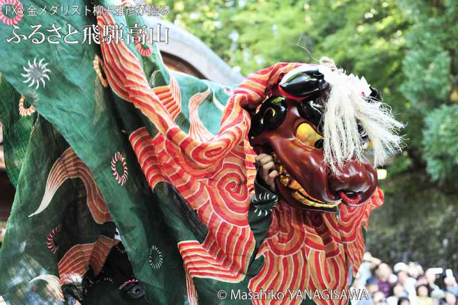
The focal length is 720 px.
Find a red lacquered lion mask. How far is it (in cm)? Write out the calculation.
Pixel: (323, 137)
Endpoints: (303, 66), (338, 210)
Apparent span = √((338 - 303)² + (210 - 66)²) = 148 px
Physical span ≈ 32.8 cm
Depth = focal length · physical span / apparent span = 720 · 32.8 / 148 = 159.6 cm
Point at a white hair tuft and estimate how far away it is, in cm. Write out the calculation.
Pixel: (352, 113)
Endpoints: (326, 57), (375, 165)
Apparent span = √((375 - 326)² + (165 - 57)²) = 119 px
Physical span ≈ 26.2 cm
Depth = focal length · physical span / apparent span = 720 · 26.2 / 119 = 158.5 cm
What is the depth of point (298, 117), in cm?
160.1
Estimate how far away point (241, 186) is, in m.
1.62
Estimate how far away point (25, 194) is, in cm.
151.0
